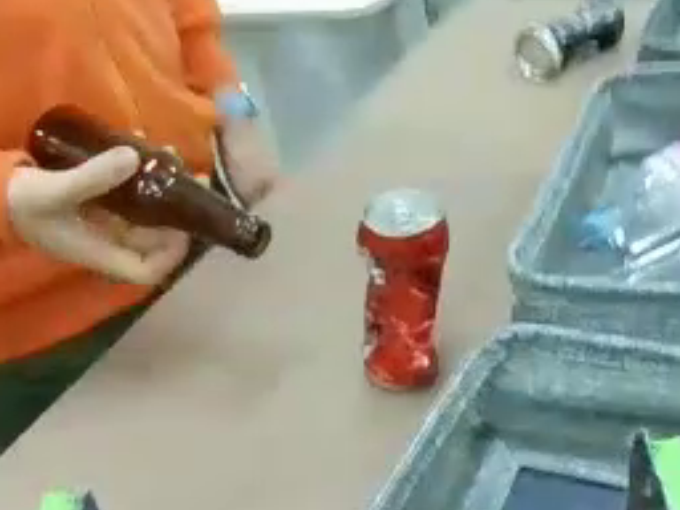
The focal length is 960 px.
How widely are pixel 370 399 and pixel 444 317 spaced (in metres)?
0.09

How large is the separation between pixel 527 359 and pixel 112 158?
28.2cm

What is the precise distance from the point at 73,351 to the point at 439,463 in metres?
0.49

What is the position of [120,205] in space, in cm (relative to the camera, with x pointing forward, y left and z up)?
(61.7, 14.2, 3.2)

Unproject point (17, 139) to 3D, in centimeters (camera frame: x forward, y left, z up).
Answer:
(72.1, 25.2, 9.0)

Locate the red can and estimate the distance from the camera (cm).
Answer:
(402, 288), 58.2 cm

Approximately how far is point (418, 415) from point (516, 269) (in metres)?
0.12

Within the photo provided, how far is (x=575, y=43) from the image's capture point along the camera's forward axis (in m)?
0.98

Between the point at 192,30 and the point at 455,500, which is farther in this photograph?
the point at 192,30

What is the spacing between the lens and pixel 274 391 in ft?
2.12

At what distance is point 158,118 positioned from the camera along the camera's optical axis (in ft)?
2.67

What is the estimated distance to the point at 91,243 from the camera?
607 mm

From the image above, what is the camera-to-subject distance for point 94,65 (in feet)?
2.42

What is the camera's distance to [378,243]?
565 millimetres

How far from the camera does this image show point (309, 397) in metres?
0.64

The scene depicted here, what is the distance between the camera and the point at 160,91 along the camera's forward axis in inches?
31.82
